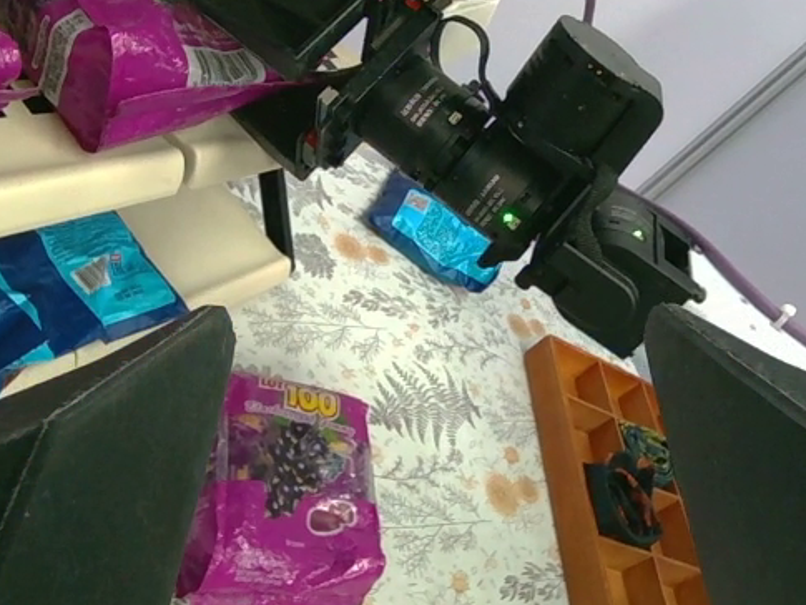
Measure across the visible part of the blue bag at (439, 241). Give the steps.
True size ≈ 17.6 cm
Endpoints: (379, 196), (492, 281)
Apparent size = √((492 − 379)² + (281 − 196)²) = 141 px
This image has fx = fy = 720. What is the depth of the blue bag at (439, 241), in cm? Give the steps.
Distance = focal length × true size ÷ apparent size = 720 × 17.6 ÷ 141 = 89.9 cm
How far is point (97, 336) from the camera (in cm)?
47.1
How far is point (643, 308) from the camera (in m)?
0.365
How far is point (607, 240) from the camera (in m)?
0.362
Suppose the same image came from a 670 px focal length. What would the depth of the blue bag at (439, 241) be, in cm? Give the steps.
Distance = focal length × true size ÷ apparent size = 670 × 17.6 ÷ 141 = 83.6 cm
